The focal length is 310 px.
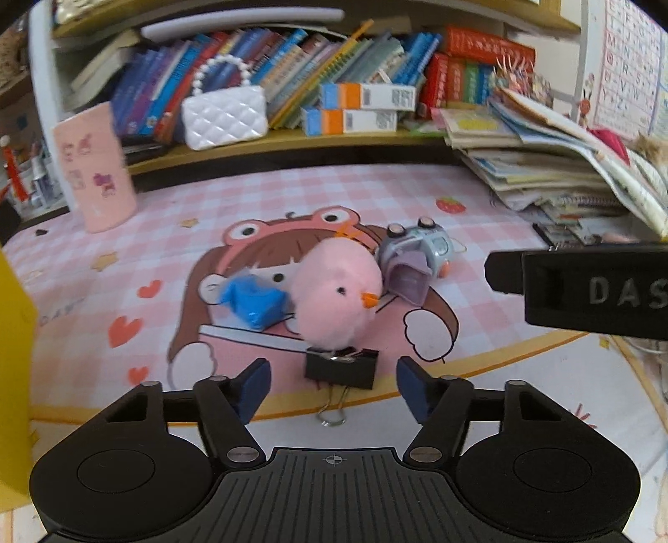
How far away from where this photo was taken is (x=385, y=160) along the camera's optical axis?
0.48m

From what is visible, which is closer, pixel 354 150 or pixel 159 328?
pixel 159 328

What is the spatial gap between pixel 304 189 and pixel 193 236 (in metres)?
0.15

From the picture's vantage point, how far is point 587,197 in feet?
1.00

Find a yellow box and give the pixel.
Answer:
[12, 333]

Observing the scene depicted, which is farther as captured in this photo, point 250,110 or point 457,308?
point 250,110

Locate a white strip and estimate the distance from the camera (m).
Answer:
(250,336), 0.207 m

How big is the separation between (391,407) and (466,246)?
0.615ft

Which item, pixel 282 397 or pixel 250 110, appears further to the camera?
pixel 250 110

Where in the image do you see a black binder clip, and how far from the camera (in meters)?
(342, 369), 0.171 meters

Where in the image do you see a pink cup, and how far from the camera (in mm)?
(96,175), 278 mm

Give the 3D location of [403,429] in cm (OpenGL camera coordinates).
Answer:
(3.7, -7.8, -15.8)

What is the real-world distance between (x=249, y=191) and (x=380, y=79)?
29.4 cm

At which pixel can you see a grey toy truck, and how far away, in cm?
(417, 260), 21.3 cm

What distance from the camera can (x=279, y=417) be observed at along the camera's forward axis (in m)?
0.16

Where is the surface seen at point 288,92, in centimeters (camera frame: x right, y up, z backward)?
(-7.7, 30.9, -42.2)

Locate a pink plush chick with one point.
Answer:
[337, 292]

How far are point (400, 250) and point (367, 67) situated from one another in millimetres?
387

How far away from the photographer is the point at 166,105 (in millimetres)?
394

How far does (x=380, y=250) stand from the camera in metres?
0.23

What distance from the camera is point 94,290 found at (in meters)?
0.24

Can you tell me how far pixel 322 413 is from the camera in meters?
0.17

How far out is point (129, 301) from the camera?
23.0 centimetres
